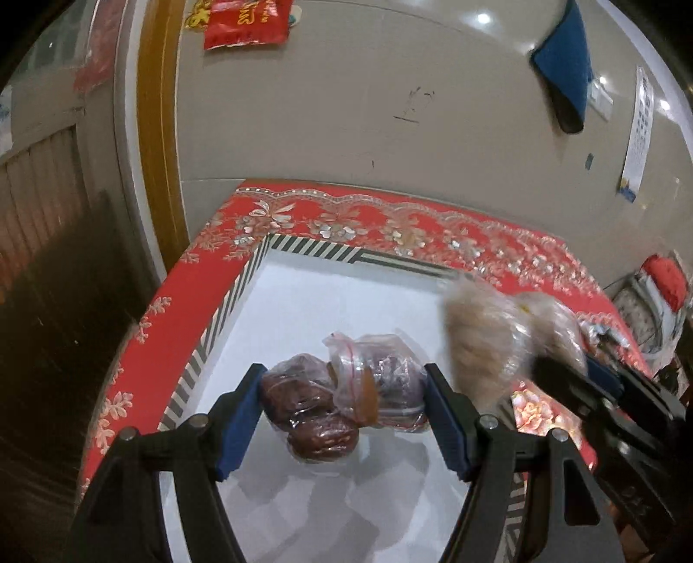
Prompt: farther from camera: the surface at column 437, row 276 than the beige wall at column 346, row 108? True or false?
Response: false

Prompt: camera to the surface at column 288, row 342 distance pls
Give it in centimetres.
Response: approx. 21.2cm

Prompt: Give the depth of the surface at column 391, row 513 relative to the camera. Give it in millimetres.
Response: approx. 125mm

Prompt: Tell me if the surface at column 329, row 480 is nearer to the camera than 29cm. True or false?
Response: true

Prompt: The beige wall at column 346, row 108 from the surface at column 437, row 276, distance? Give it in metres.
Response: approx. 0.365m

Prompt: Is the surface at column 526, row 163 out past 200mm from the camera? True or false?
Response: true

